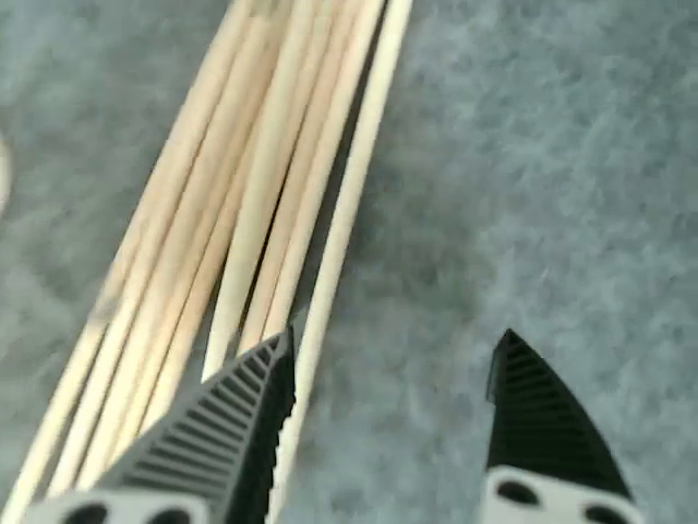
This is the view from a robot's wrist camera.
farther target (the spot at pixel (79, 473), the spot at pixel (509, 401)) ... The spot at pixel (79, 473).
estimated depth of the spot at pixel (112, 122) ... 14 cm.
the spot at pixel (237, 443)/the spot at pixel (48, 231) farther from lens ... The spot at pixel (48, 231).
